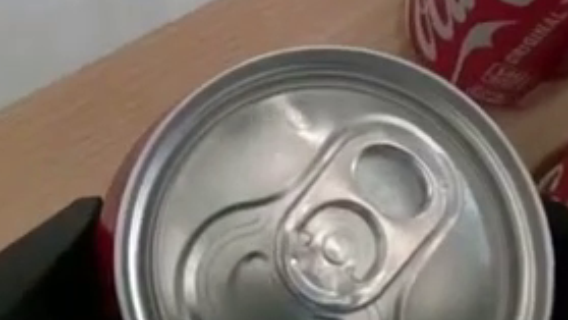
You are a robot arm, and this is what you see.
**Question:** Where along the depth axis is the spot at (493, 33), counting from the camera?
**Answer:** Around 17.5 centimetres

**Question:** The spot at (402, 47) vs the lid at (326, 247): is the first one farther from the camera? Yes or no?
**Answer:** Yes

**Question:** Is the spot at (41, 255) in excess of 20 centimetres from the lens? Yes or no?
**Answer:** No

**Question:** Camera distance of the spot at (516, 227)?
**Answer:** Around 8.6 centimetres

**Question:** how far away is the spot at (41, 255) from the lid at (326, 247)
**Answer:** Around 3.5 centimetres

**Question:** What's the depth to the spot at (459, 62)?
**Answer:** Around 19.6 centimetres

